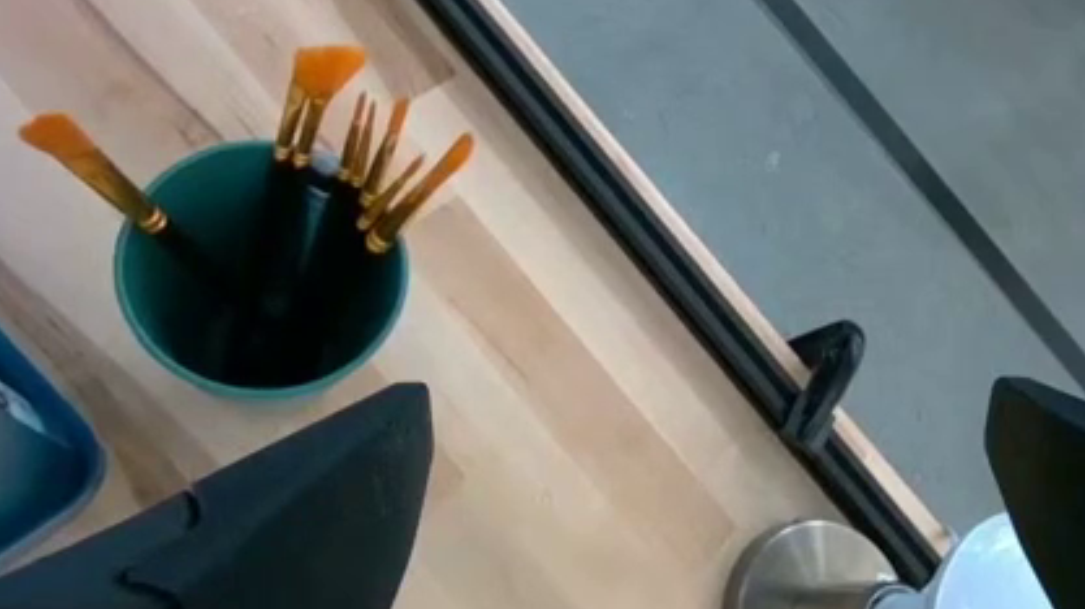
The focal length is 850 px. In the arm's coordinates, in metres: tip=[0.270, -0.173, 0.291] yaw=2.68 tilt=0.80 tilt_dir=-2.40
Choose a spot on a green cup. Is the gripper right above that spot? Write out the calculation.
Green cup: at (206, 191)
Where the gripper would land: (437, 558)
Offset right in the image ≈ -0.100 m
Offset up in the image ≈ 0.107 m
Image right, in the arm's axes = (cos(yaw), sin(yaw)) = (cos(2.68), sin(2.68)) = (-0.895, 0.445)
Image up, in the arm's axes = (-sin(yaw), cos(yaw)) = (-0.445, -0.895)
Move = offset right * image right + offset up * image up = -0.100 * (-0.895, 0.445) + 0.107 * (-0.445, -0.895) = (0.042, -0.140) m
New position = tip + move = (0.270, -0.173) + (0.042, -0.140) = (0.312, -0.313) m
Distance to move = sqrt(0.042^2 + (-0.140)^2) = 0.146 m
Lined up (within 0.02 m)? 0.146 >= 0.02, so no
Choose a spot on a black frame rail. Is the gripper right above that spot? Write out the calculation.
Black frame rail: at (797, 407)
Where the gripper would land: (437, 558)
Offset right in the image ≈ 0.180 m
Offset up in the image ≈ 0.082 m
Image right, in the arm's axes = (cos(yaw), sin(yaw)) = (cos(2.68), sin(2.68)) = (-0.895, 0.445)
Image up, in the arm's axes = (-sin(yaw), cos(yaw)) = (-0.445, -0.895)
Move = offset right * image right + offset up * image up = 0.180 * (-0.895, 0.445) + 0.082 * (-0.445, -0.895) = (-0.198, 0.007) m
New position = tip + move = (0.270, -0.173) + (-0.198, 0.007) = (0.072, -0.166) m
Distance to move = sqrt((-0.198)^2 + 0.007^2) = 0.198 m
Lined up (within 0.02 m)? 0.198 >= 0.02, so no
